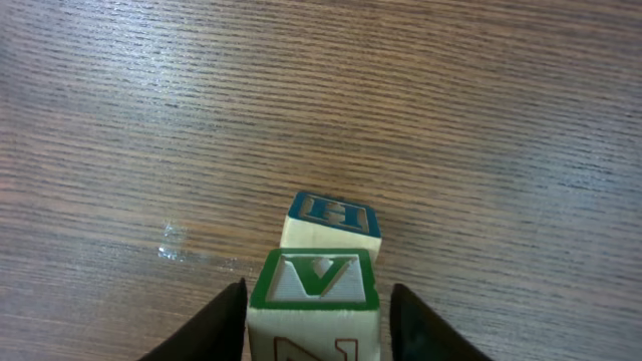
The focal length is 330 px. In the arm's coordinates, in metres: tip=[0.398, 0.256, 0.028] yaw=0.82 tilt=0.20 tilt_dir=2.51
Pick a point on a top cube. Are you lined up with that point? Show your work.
Top cube: at (328, 222)
Going straight down, the gripper lands at: (317, 299)
Error right in the image: about 0.004 m
Error up in the image: about 0.021 m
Image right, in the arm's axes = (cos(yaw), sin(yaw)) = (cos(0.82), sin(0.82)) = (0.682, 0.731)
Image up, in the arm's axes = (-sin(yaw), cos(yaw)) = (-0.731, 0.682)
Move = error right * image right + error up * image up = 0.004 * (0.682, 0.731) + 0.021 * (-0.731, 0.682) = (-0.013, 0.017) m
New position = tip + move = (0.398, 0.256) + (-0.013, 0.017) = (0.385, 0.273) m
Distance to move = sqrt((-0.013)^2 + 0.017^2) = 0.021 m
Lined up (within 0.02 m)? 0.021 >= 0.02, so no
